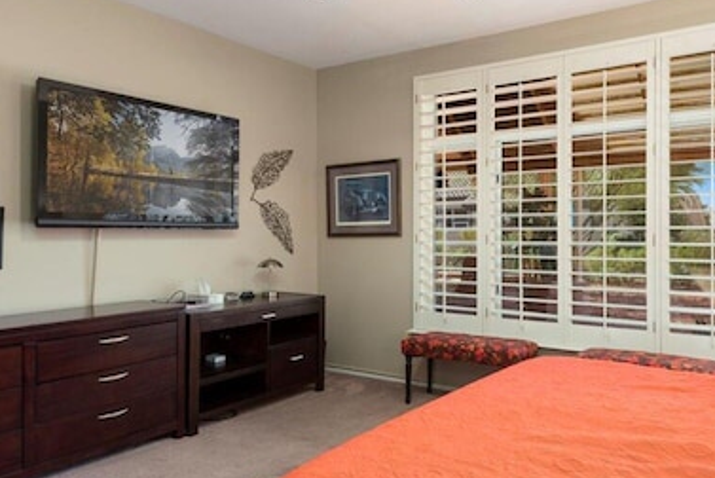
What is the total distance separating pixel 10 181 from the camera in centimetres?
335

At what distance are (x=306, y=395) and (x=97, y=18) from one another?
9.47 ft

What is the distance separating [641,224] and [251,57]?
3.27m

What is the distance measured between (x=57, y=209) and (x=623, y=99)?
3454 millimetres

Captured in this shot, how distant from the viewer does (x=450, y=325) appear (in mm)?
4094

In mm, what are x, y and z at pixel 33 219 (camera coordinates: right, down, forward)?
(-1767, -118, 3409)

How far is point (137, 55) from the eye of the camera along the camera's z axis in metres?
3.85

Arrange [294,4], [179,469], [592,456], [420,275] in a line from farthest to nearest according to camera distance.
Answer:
[420,275] > [294,4] > [179,469] > [592,456]

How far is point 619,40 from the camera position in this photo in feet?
10.6

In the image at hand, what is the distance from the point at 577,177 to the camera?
3.42 meters

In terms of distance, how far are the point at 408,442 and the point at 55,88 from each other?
2960mm

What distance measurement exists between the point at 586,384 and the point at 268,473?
1744 mm

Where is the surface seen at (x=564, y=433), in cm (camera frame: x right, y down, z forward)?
(60, 56, 147)

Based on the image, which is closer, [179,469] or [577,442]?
[577,442]

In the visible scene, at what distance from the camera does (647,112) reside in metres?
3.11

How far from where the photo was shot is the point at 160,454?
128 inches

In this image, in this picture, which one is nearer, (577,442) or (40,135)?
(577,442)

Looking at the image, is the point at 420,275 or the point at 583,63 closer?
the point at 583,63

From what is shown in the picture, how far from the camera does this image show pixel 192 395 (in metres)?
3.52

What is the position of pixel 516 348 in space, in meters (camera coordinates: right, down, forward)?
(1.07, 0.72, 3.43)

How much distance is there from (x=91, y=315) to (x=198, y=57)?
6.62 feet

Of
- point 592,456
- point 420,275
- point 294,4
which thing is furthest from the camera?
point 420,275

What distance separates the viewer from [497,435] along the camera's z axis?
1.48 m
